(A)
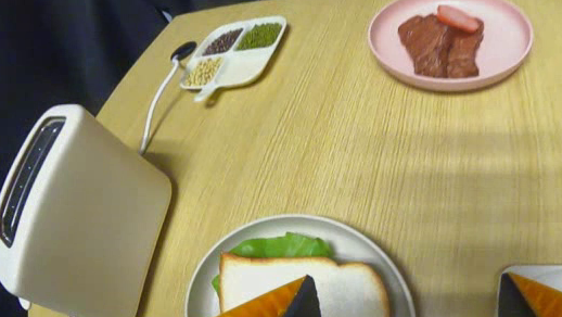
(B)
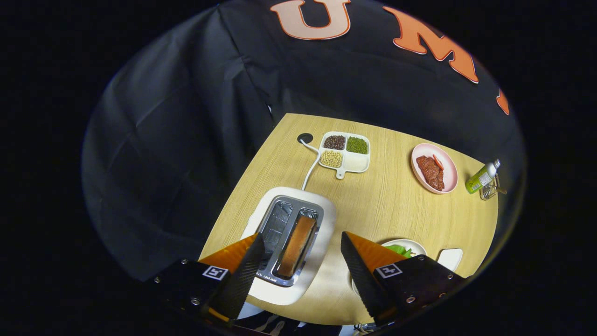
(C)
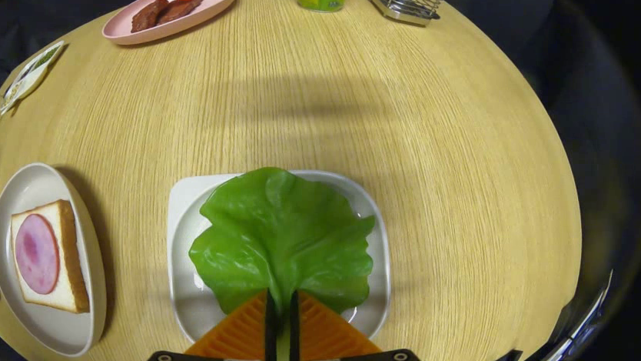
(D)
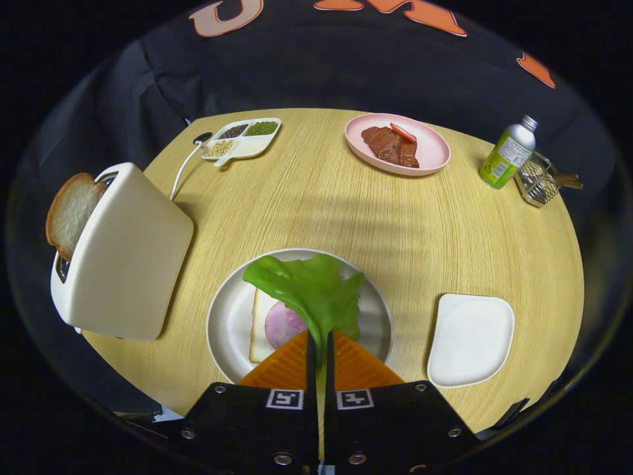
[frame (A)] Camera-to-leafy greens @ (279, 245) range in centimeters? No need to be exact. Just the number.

31

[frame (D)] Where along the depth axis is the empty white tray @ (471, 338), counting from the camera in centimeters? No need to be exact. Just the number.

20

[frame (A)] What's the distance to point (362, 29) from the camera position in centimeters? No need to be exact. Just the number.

48

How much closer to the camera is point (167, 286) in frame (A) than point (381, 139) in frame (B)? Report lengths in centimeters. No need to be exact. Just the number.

14

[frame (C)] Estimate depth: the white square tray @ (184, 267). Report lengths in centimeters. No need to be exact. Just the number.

14

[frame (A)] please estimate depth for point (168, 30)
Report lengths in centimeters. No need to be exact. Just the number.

75

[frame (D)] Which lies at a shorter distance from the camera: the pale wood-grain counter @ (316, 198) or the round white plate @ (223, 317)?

round white plate

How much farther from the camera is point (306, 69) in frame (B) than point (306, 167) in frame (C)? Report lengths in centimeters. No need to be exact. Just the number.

35

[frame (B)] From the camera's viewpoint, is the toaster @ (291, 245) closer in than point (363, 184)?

yes

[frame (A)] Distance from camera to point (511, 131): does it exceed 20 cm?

yes

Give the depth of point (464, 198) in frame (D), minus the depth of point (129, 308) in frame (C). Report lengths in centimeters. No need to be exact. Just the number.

19

